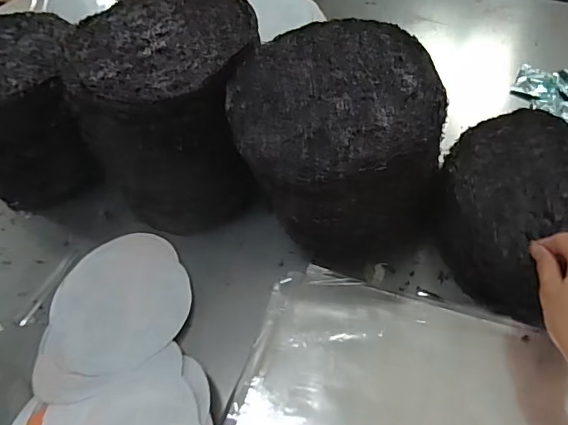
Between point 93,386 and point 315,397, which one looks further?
point 93,386

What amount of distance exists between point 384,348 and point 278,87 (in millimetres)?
280

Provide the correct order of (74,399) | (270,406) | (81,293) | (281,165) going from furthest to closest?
(81,293)
(74,399)
(270,406)
(281,165)

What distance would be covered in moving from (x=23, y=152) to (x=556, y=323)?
0.63 meters

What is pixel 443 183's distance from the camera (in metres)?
0.48

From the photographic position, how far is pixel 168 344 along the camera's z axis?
0.53m

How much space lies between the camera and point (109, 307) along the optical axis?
22.60 inches

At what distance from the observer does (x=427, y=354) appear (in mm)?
459

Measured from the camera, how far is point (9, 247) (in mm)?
656

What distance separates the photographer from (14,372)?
0.57m

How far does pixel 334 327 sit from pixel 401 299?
0.08m

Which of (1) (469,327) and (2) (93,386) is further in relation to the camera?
(2) (93,386)

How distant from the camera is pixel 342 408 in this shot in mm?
452

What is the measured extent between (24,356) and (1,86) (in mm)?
320

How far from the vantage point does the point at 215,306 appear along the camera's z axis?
0.56 metres

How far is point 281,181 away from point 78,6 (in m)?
0.76

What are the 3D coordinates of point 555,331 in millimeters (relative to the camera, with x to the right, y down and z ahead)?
(225, 98, 370)

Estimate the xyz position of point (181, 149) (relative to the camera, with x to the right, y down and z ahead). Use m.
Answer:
(-0.106, -0.070, 0.526)

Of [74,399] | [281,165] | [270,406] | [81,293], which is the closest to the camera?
[281,165]

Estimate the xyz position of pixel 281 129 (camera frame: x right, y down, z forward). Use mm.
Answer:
(0, -79, 442)

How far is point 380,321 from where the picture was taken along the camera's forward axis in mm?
488

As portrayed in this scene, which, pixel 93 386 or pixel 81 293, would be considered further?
pixel 81 293

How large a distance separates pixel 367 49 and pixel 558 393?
38.3 cm
